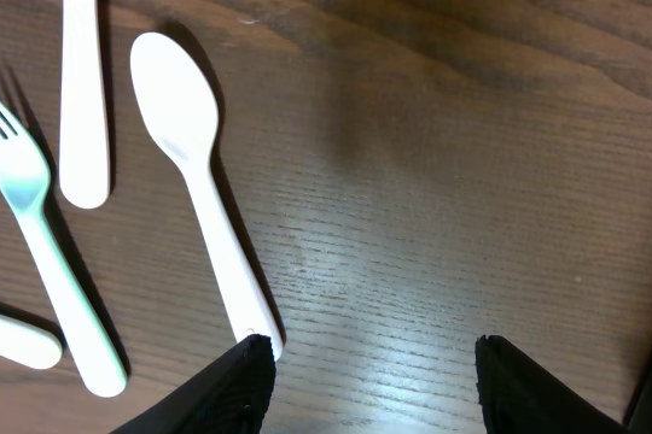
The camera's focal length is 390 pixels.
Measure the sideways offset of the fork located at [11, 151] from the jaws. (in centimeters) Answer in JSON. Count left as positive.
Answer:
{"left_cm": 16}
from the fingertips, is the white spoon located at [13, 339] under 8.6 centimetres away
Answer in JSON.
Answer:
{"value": false}
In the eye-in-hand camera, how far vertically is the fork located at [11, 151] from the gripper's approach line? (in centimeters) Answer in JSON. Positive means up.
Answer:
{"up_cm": 2}
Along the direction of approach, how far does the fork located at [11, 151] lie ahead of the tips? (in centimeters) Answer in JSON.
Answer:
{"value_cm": 10}
